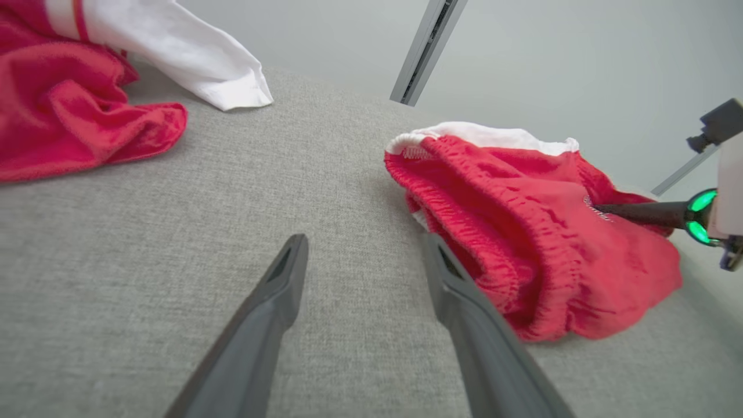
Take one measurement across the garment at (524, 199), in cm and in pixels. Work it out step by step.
Physical size ~ 13.5 cm
Opposite edges: (457, 122), (632, 323)
Apparent size = sqrt((632 - 457)**2 + (323 - 122)**2) = 267 px
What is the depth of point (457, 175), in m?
0.139
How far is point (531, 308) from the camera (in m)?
0.120
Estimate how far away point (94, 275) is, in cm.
9.3
